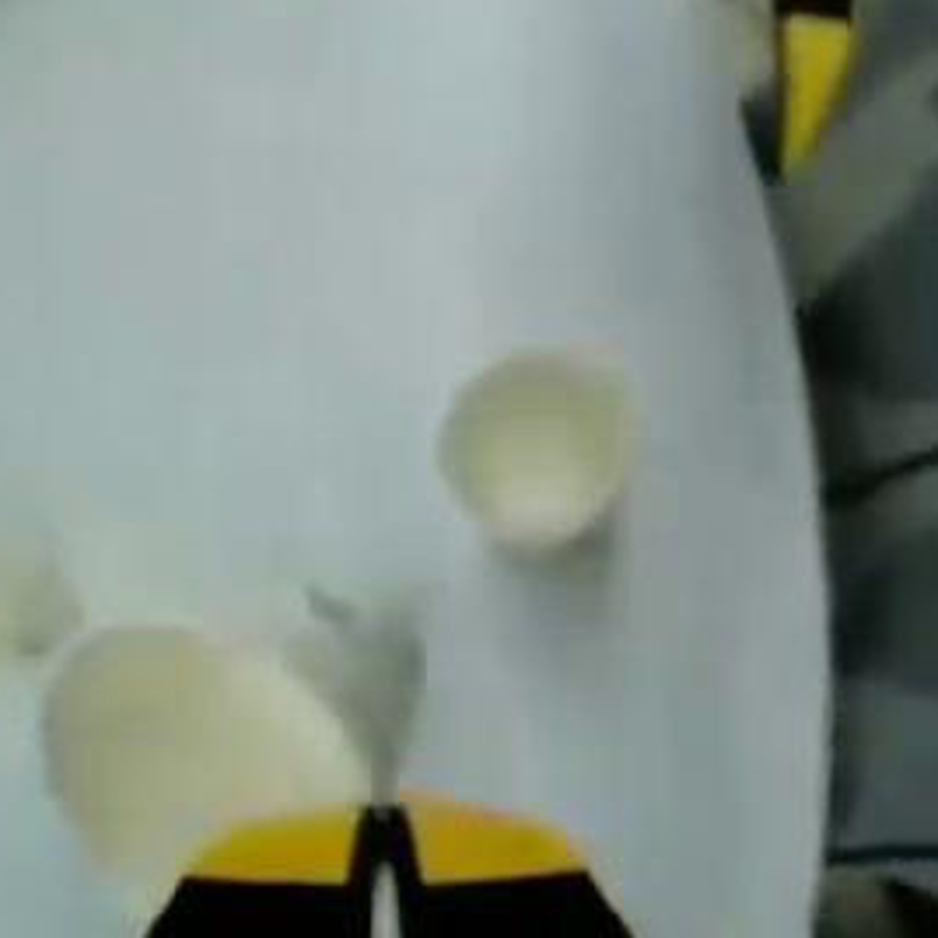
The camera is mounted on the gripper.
Does the width of the white paper cup seen at column 540, row 439 exceed 4 cm?
(A) No
(B) Yes
Answer: (B)
Compute the depth of the white paper cup seen at column 540, row 439 in camera coordinates.
(A) 29 cm
(B) 8 cm
(C) 15 cm
(D) 4 cm
Answer: (A)
